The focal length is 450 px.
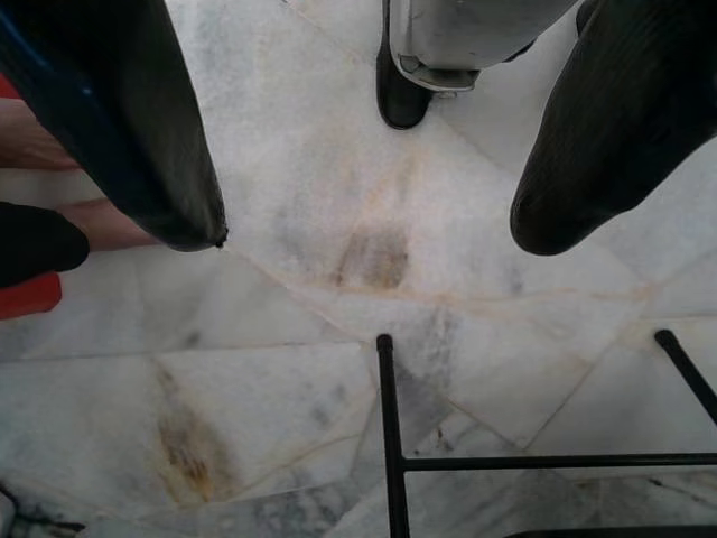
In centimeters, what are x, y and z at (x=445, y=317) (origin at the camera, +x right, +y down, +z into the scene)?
(12.4, 6.3, 65.9)

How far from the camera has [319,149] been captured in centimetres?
61.2

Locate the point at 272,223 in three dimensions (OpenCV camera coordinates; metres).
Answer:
(-0.122, -0.071, 0.634)

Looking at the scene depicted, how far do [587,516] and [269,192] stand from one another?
2.330 feet

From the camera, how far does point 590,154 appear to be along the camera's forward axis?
7.0 centimetres

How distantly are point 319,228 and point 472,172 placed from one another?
224mm

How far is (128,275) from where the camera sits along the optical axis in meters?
0.65

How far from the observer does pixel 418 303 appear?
65.5 centimetres

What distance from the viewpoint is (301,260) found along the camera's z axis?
64.4 cm

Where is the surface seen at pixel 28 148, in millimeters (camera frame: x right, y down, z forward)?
(-405, -153, 549)

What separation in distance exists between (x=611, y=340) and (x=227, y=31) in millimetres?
687

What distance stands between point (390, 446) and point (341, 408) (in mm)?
177

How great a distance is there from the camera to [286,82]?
0.59m

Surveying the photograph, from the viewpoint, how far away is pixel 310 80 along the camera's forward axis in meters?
0.59

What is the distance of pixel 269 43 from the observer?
58.5cm

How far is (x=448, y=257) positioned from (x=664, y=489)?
1.715 ft

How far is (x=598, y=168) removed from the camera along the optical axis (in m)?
0.07

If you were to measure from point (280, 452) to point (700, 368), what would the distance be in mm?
654
